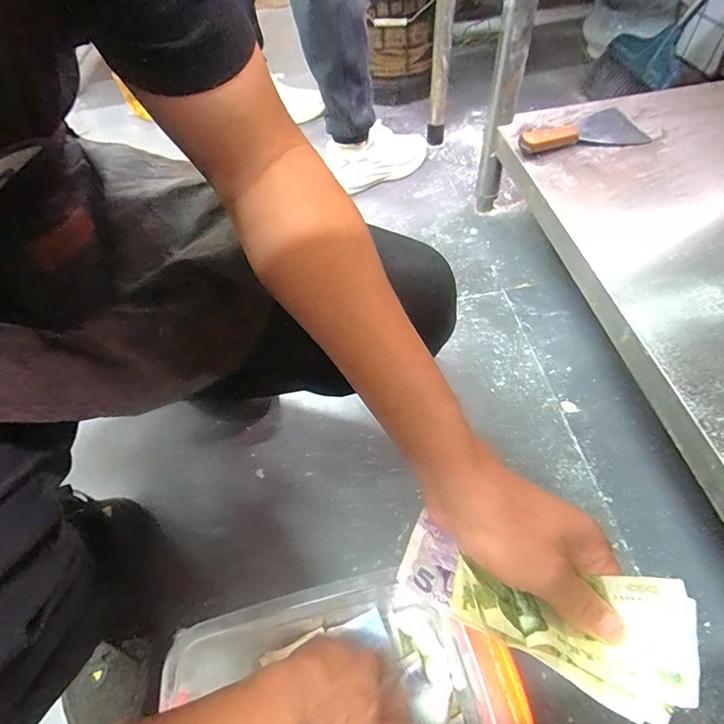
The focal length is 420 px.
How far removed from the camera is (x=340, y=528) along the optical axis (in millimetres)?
566

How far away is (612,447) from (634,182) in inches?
15.73

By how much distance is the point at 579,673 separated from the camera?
218 millimetres

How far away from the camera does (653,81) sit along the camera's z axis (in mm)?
916

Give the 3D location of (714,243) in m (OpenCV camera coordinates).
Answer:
(0.472, -0.158, 0.563)

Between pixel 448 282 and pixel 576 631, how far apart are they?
273 millimetres

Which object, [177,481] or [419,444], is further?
[177,481]

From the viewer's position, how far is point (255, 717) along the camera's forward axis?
287 mm

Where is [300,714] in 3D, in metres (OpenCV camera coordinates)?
(-0.045, 0.255, 0.305)

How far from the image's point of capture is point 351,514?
0.574 metres

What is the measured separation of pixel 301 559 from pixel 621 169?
29.28 inches

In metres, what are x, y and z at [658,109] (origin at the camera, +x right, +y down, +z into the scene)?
(0.513, -0.437, 0.728)

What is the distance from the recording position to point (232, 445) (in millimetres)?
639

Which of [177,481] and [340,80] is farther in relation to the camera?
[340,80]

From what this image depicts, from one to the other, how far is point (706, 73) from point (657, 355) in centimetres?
109.8

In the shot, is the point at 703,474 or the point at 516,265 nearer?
the point at 703,474

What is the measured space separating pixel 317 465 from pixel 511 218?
26.04 inches

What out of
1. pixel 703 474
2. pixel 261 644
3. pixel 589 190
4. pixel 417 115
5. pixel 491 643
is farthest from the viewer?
pixel 417 115

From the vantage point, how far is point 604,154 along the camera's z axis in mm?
678

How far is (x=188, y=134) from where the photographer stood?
272mm

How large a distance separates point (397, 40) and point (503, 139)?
562mm

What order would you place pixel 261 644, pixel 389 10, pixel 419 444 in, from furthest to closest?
pixel 389 10 → pixel 261 644 → pixel 419 444

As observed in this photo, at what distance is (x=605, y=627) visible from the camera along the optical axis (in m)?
0.234
